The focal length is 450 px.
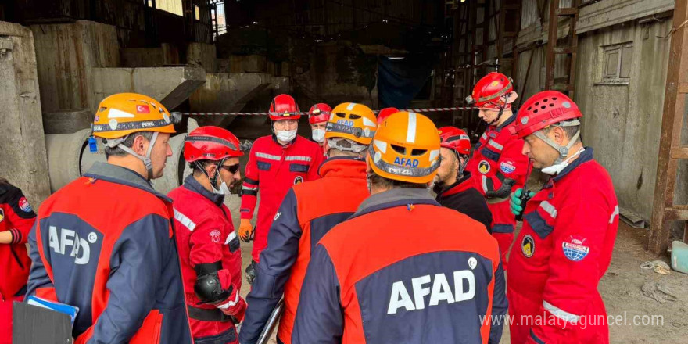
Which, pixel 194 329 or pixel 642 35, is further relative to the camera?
pixel 642 35

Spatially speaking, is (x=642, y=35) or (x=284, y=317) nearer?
(x=284, y=317)

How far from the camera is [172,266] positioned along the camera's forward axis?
196cm

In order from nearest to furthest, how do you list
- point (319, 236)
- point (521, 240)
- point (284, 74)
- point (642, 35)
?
point (319, 236) < point (521, 240) < point (642, 35) < point (284, 74)

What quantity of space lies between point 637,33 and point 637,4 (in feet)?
1.29

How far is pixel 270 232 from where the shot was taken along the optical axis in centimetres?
210

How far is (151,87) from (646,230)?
29.4 feet

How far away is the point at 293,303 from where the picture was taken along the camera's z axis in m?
2.21

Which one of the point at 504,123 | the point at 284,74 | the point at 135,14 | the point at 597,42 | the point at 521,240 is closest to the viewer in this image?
the point at 521,240

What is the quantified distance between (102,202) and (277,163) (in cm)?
257

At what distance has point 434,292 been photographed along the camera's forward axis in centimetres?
141

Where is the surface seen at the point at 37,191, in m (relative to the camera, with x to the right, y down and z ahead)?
(-4.86, 0.30, 7.07)

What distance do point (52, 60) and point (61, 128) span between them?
80.9 inches

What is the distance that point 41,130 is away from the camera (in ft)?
23.5

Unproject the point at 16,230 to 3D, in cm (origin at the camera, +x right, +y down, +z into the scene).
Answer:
(-205, 36, 279)

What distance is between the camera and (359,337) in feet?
4.67

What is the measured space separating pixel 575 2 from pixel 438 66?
15.4 meters

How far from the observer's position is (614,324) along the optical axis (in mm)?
3898

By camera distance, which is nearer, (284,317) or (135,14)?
(284,317)

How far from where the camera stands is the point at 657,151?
5.62 meters

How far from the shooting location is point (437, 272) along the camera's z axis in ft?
4.63

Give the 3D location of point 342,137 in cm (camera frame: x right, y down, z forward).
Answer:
(-1, -19, 237)

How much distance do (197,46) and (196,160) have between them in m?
12.2
